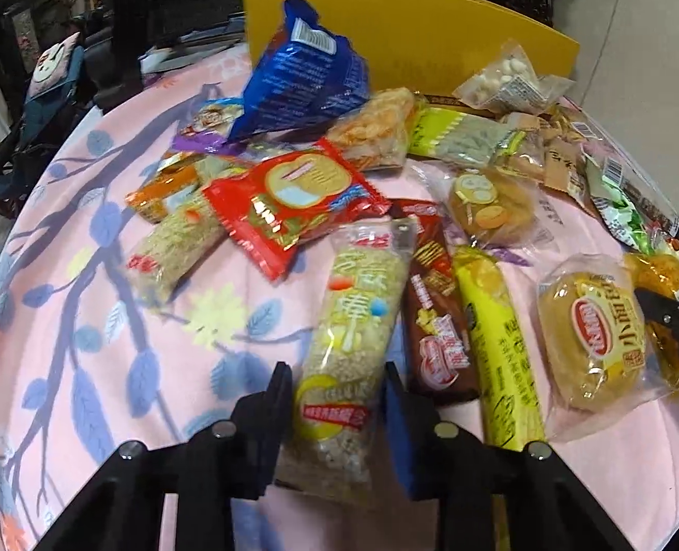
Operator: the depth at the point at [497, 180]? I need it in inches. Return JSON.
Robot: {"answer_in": 6.7}
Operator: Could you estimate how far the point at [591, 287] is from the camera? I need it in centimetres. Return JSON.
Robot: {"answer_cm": 11.5}
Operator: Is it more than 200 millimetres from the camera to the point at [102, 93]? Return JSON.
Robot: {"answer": true}
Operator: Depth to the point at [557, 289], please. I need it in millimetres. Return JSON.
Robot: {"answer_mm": 130}
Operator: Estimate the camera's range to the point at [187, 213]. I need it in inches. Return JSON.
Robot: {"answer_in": 5.8}
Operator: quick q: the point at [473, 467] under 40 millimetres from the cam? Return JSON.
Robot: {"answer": false}
